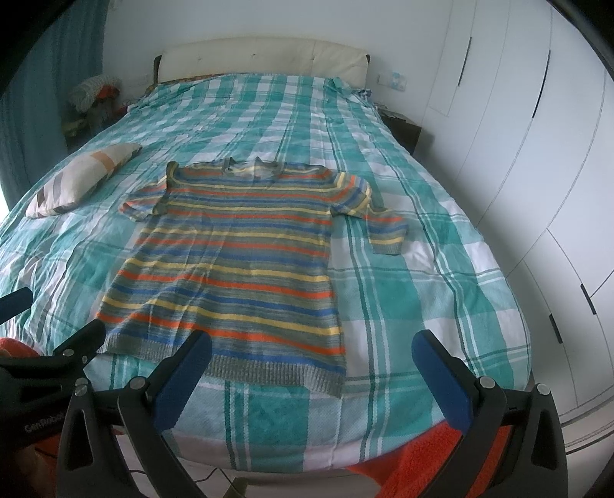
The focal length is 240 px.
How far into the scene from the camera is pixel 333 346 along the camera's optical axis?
28.9cm

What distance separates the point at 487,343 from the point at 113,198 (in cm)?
85.8

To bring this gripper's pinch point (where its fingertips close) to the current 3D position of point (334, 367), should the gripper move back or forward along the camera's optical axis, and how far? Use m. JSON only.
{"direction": "forward", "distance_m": 0.141}

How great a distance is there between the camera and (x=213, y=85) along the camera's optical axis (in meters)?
1.12

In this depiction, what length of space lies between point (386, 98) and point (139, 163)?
1913 millimetres

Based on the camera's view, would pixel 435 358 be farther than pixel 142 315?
No

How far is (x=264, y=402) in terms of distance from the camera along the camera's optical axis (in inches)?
9.40

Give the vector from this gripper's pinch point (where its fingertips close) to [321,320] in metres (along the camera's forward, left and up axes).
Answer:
(0.183, -0.016, -0.041)

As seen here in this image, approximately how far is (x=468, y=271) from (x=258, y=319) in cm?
40.1

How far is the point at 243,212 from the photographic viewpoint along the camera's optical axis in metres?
0.43

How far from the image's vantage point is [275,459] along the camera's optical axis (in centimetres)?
20.5

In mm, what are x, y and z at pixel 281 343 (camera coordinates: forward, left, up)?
(279, 33, -98)

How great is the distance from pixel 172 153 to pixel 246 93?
897 mm

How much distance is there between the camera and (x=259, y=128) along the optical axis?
2.731 feet

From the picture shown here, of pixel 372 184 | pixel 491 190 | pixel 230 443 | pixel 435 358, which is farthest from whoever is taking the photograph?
pixel 491 190

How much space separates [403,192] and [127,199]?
688mm

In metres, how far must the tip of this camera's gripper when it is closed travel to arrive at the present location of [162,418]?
0.09

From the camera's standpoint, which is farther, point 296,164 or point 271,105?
point 271,105

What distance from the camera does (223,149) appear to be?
65.0cm

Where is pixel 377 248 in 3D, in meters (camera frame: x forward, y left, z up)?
(0.416, -0.125, 0.027)

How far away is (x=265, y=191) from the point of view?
0.49m

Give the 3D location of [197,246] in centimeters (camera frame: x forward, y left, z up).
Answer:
(36.5, 18.6, 3.0)

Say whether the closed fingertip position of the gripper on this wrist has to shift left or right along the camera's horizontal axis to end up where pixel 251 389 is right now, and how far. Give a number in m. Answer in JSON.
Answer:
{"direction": "left", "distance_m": 0.068}

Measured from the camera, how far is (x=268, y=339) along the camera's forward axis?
0.28 metres

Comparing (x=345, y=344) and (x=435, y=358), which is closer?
(x=435, y=358)

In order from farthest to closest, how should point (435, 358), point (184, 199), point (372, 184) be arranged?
point (372, 184) > point (184, 199) > point (435, 358)

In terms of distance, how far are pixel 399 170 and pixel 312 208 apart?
1.193ft
